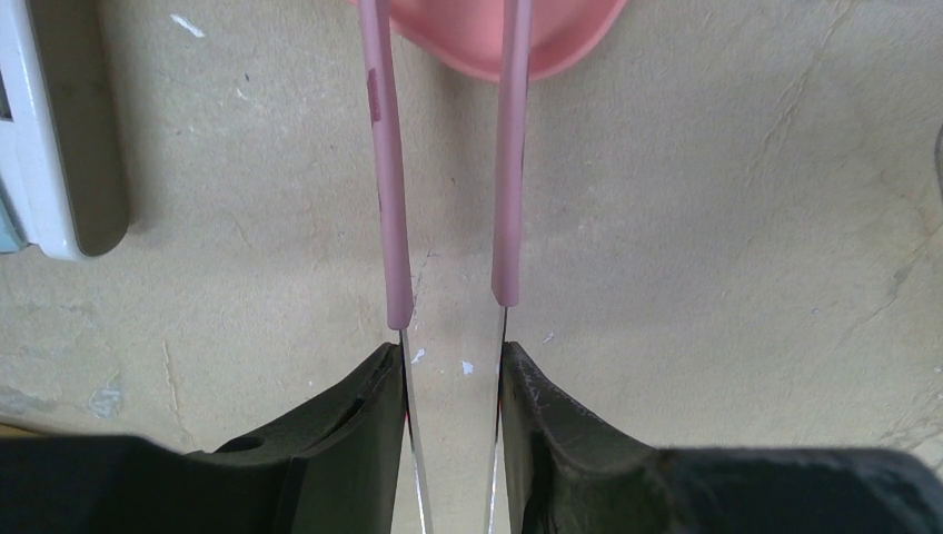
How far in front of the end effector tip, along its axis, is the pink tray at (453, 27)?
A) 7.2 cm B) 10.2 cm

A

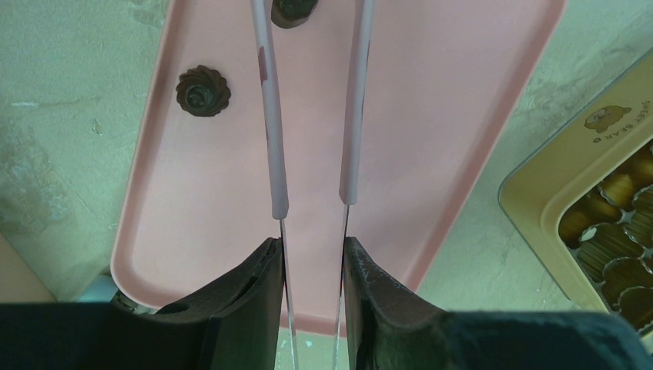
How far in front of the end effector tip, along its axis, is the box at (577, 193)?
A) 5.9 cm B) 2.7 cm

A

